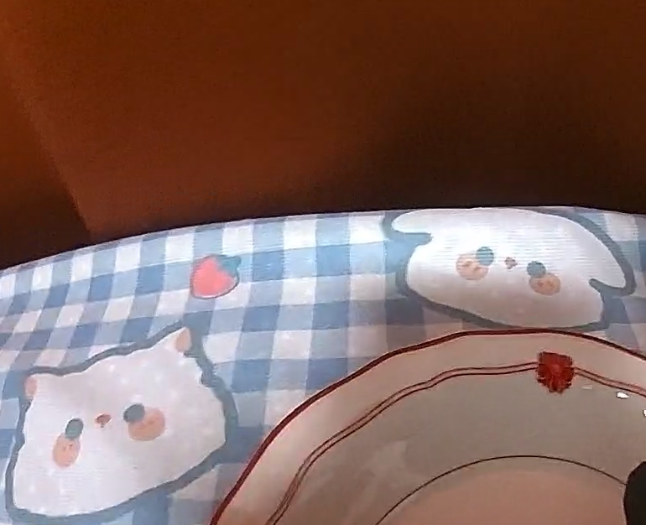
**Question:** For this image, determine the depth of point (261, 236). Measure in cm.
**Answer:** 23 centimeters

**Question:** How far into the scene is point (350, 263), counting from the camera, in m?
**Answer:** 0.22 meters

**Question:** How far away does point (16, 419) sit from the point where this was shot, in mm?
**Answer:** 192 millimeters

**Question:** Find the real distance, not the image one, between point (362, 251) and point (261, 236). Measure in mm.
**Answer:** 47 millimeters

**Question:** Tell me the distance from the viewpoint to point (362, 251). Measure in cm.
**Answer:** 22 centimeters

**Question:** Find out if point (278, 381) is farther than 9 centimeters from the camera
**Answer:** Yes

